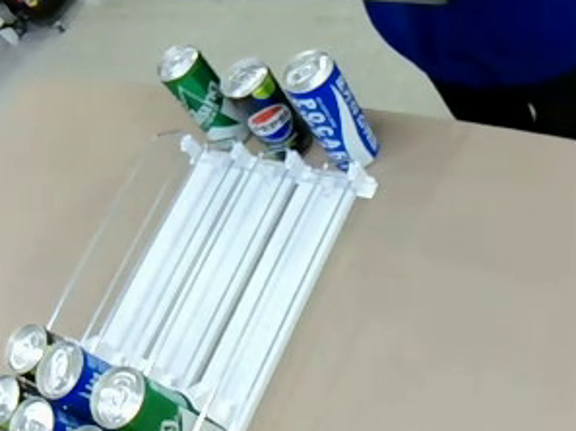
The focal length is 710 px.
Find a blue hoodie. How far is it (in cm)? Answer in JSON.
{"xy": [516, 30], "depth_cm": 82.1}
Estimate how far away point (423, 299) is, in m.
0.625
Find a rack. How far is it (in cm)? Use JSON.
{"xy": [194, 278], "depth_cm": 72.9}
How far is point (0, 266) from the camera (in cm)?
88.4
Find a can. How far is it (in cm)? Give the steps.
Position in the image: (319, 92)
Opposite edges: (307, 124), (353, 97)
Size in pixels = √((353 - 307)² + (124 - 97)²) = 53 px
True size ≈ 4.9 cm
Depth = focal length × true size / size in pixels = 710 × 4.9 / 53 = 65.6 cm
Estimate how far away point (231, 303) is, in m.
0.696
